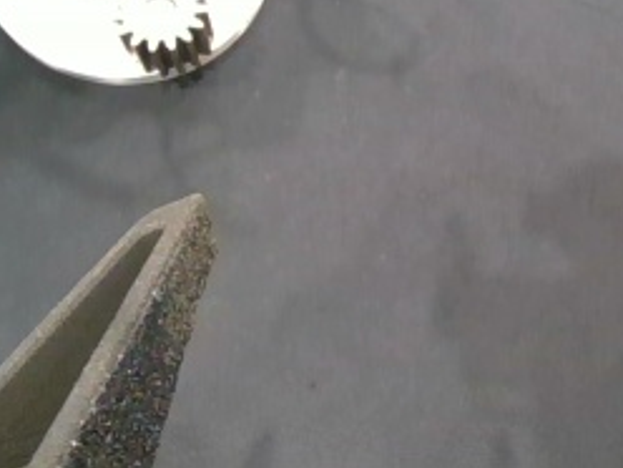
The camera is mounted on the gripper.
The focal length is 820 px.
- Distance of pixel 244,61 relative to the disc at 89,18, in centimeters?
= 7.5
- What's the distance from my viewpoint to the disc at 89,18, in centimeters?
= 41.5
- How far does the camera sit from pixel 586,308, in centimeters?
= 37.0
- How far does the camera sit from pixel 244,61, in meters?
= 0.414
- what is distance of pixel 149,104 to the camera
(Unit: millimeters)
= 409
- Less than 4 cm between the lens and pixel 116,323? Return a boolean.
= False
